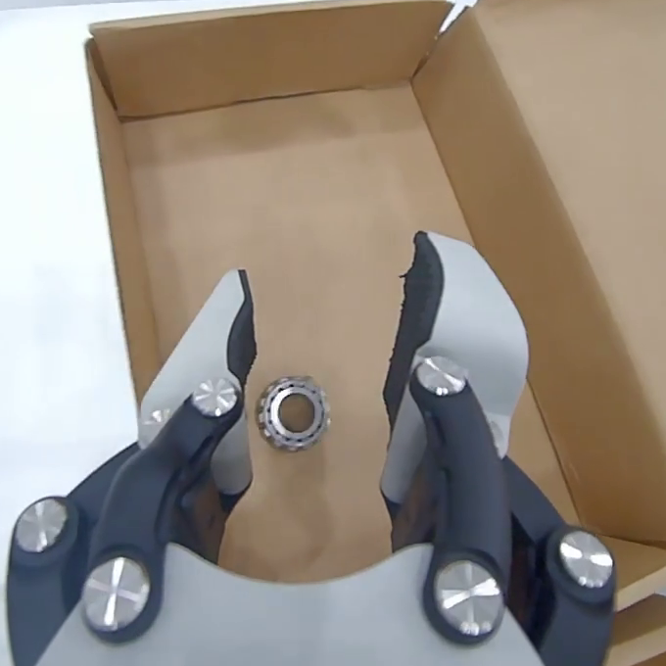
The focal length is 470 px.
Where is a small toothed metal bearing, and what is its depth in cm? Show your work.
Position in the image: (293, 413)
Edge pixels: (289, 377), (295, 451)
Span in the image = √((295 − 289)² + (451 − 377)²) = 74 px
True span ≈ 3.5 cm
Distance from the camera = focal length × true span / span in the image = 470 × 3.5 / 74 = 22.2 cm
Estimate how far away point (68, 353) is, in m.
0.243
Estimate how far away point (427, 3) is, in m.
0.265
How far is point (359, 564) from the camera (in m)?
0.222
